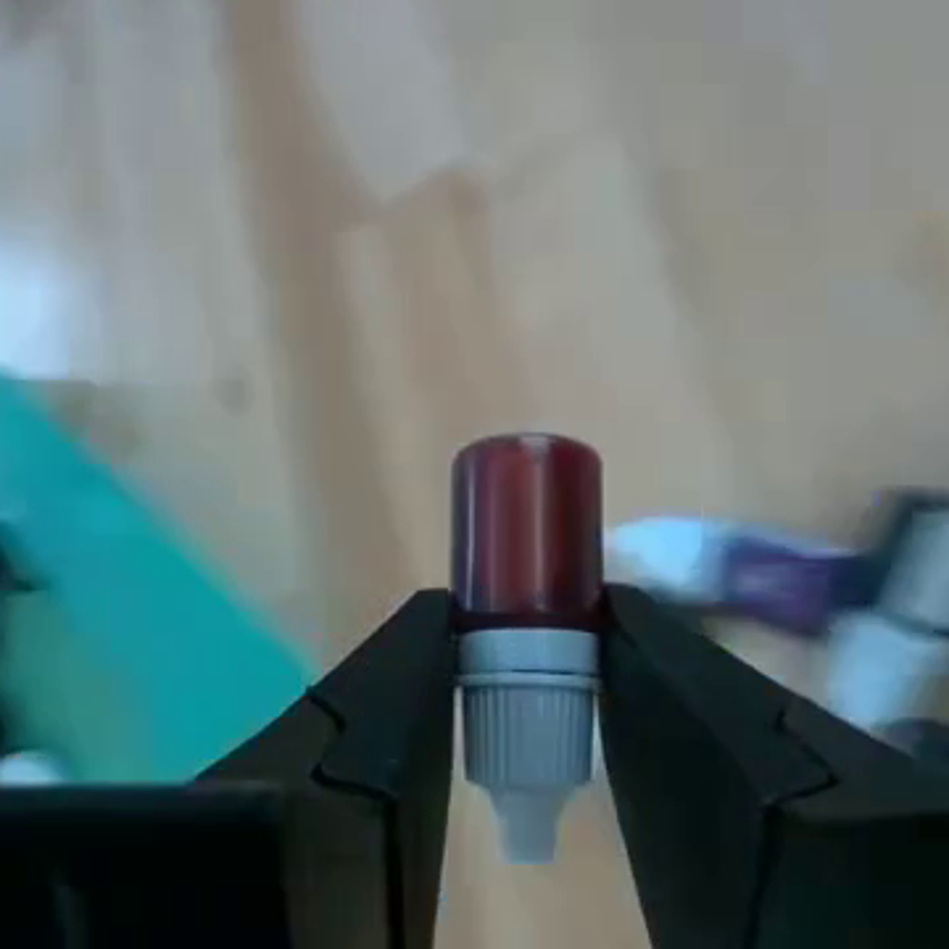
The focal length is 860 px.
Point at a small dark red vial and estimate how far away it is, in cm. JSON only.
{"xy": [528, 475], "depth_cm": 10.0}
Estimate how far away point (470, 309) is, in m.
0.227
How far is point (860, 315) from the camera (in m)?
0.171
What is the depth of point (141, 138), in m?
0.324
